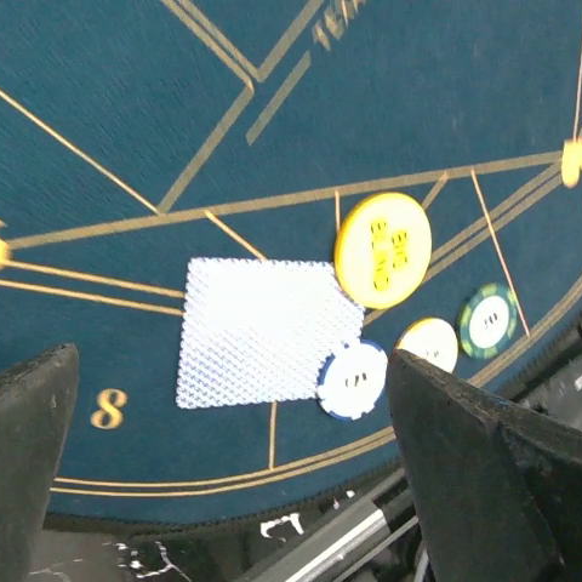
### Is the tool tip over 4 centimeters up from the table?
Yes

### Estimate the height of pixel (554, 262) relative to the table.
About 0.0 centimeters

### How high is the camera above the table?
About 19.0 centimeters

